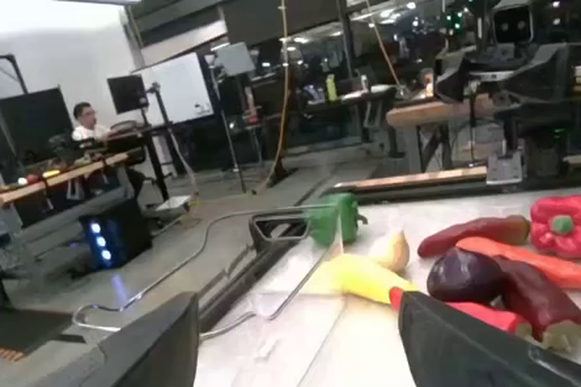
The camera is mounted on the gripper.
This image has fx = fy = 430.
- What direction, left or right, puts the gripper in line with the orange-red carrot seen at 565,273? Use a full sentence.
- With respect to the fingers, the orange-red carrot seen at 565,273 is located on the right.
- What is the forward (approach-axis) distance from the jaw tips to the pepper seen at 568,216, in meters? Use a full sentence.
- The gripper's remaining advance to be level with the pepper seen at 568,216 is 0.320 meters.
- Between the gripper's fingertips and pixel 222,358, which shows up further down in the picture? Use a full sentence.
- In the picture, pixel 222,358 appears further down.
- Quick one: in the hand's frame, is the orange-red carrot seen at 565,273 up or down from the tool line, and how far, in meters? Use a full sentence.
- The up/down offset of the orange-red carrot seen at 565,273 from the tool axis, in the tool frame, is 0.110 meters down.
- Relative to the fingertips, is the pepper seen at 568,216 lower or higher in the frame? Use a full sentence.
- The pepper seen at 568,216 is higher in the frame.
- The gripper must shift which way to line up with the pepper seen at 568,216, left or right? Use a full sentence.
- From the hand's current position, the pepper seen at 568,216 is to the right.
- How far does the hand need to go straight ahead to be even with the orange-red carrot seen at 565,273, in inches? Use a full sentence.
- In the pointing direction, the distance still to close between the jaws and the orange-red carrot seen at 565,273 is 10.4 inches.
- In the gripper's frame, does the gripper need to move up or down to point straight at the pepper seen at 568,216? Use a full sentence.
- To aim directly at the pepper seen at 568,216, the end effector must shift, in its own frame, down.
